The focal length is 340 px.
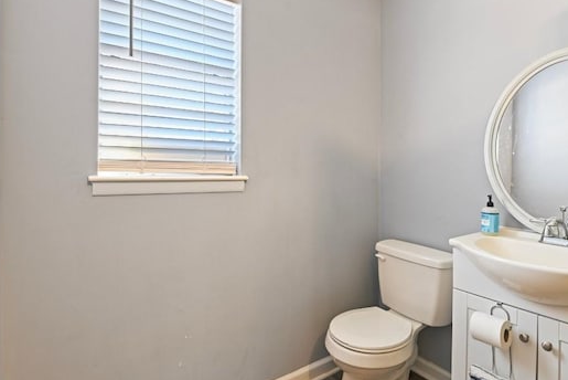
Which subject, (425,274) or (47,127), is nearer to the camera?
(47,127)

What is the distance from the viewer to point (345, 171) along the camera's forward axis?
2.00m

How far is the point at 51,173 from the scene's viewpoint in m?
1.24

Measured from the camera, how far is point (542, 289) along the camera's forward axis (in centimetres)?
103

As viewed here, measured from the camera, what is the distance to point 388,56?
206 cm

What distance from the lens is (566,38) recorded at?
1.31m

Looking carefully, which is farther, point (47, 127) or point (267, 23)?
point (267, 23)

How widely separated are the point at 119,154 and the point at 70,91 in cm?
28

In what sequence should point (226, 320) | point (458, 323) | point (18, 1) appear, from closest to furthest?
point (18, 1) < point (458, 323) < point (226, 320)

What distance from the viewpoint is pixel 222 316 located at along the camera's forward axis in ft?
5.34

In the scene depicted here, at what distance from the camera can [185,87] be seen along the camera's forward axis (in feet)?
5.01

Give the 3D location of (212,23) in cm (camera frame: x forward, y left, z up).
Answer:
(157, 34, 78)

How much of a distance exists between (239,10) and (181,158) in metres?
0.76

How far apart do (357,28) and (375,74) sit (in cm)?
30

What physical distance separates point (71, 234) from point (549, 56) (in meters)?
2.03

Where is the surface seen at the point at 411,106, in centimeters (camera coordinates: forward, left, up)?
(193, -76, 49)

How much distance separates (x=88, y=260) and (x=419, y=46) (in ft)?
6.38

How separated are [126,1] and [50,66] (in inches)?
16.2

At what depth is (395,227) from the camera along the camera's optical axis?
81.5 inches

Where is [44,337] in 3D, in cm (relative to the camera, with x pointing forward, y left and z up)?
(127, 85, -52)

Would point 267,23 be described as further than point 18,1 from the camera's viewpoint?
Yes

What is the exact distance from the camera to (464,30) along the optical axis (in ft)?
5.41

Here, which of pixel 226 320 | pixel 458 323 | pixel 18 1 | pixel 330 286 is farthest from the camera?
pixel 330 286
